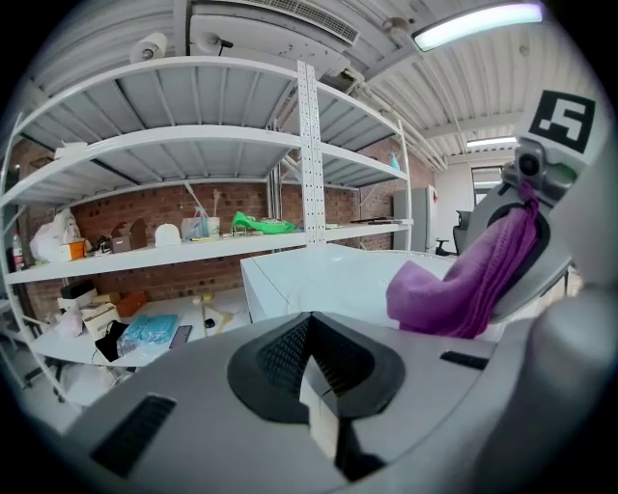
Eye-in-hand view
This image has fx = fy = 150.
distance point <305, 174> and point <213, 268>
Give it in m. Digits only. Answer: 0.969
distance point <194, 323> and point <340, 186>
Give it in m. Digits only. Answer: 1.596
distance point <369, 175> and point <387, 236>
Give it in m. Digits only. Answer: 1.367
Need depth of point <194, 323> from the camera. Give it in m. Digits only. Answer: 0.579
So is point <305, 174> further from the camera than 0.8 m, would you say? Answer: nope
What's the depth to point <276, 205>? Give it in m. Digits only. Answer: 1.112
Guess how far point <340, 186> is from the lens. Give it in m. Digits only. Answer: 1.427
